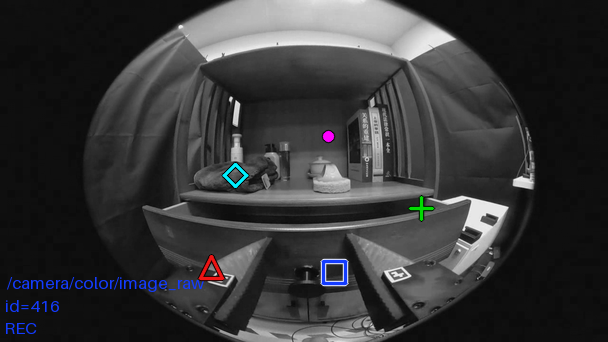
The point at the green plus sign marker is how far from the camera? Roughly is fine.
11 inches

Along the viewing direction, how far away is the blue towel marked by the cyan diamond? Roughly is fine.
11 inches

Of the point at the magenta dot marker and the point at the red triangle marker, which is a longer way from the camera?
the point at the magenta dot marker

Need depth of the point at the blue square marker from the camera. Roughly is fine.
6 inches

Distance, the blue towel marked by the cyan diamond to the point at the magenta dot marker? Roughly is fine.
17 inches

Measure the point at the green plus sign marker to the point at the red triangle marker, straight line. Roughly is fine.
15 inches

